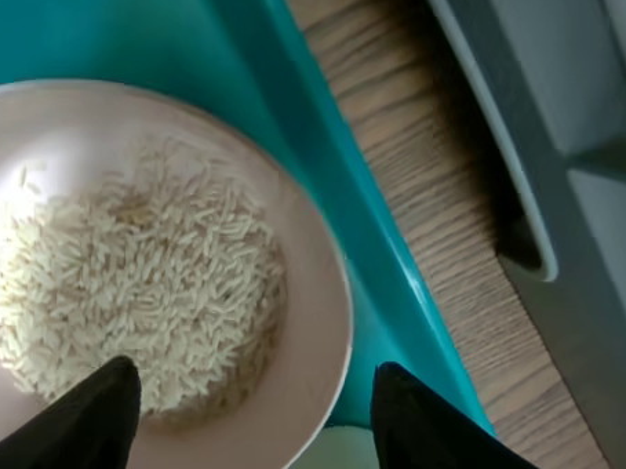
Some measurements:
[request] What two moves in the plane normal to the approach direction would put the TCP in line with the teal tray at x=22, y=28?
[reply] Left by 2.5 in / up by 2.6 in
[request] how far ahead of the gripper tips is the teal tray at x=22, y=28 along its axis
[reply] 2.4 in
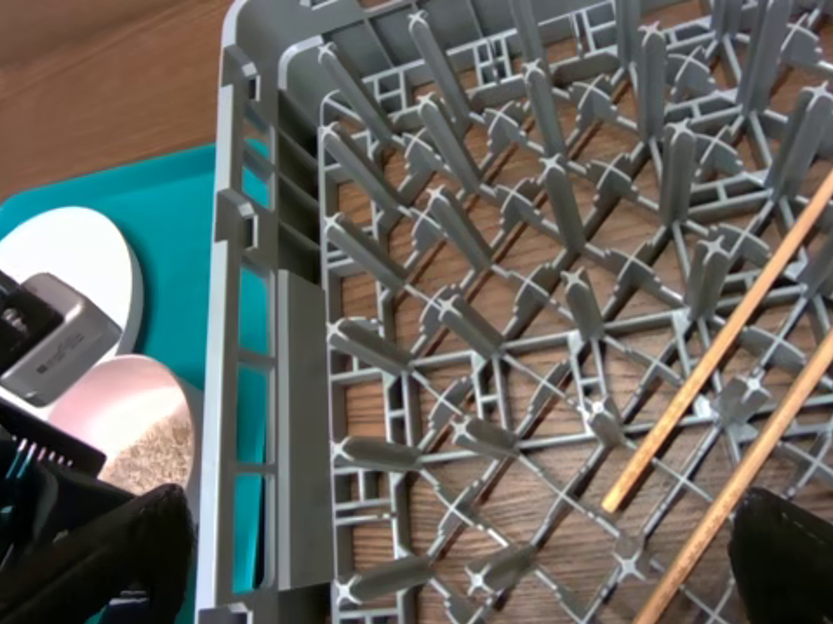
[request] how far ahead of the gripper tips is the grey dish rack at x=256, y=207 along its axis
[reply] 8.9 in
